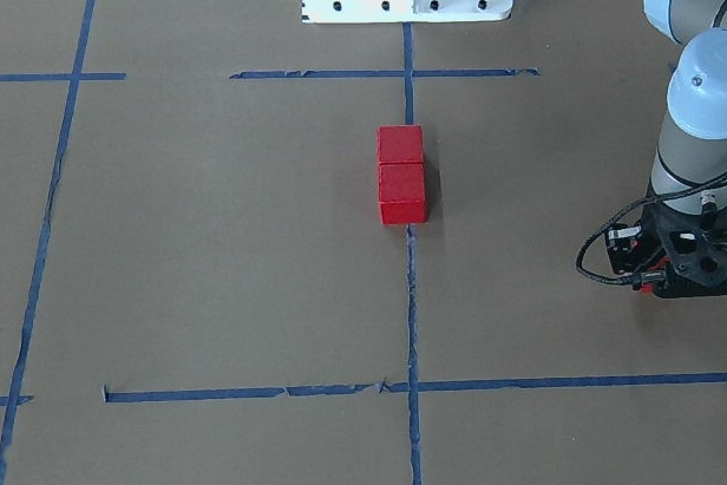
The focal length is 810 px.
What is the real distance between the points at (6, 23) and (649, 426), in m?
0.905
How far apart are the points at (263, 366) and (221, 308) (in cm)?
8.1
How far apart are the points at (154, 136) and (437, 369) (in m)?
0.436
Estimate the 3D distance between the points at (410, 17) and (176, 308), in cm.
46.0
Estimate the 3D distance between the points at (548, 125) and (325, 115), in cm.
26.6
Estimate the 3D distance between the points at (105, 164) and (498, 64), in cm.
47.7
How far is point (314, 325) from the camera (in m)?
0.857
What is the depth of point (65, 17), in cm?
100.7
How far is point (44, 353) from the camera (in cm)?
83.4
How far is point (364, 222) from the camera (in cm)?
91.3
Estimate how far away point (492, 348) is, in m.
0.855
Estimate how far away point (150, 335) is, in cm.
84.4
